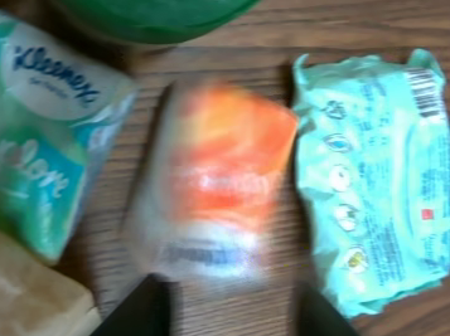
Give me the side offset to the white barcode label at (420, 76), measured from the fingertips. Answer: 0.090 m to the right.
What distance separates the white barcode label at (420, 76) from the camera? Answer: About 0.191 m.
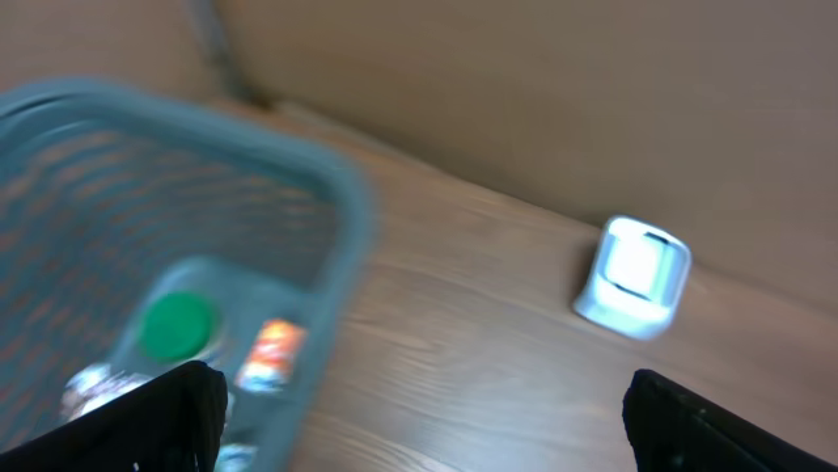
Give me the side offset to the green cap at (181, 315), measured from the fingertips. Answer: 0.235 m to the left.
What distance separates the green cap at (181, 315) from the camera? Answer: About 0.415 m.
